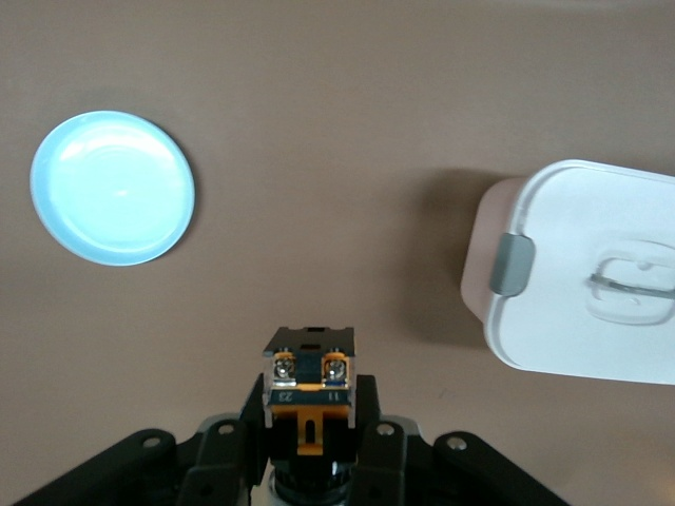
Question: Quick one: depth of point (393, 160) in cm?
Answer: 54.1

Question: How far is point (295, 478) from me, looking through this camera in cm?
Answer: 13.2

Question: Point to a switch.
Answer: (309, 383)

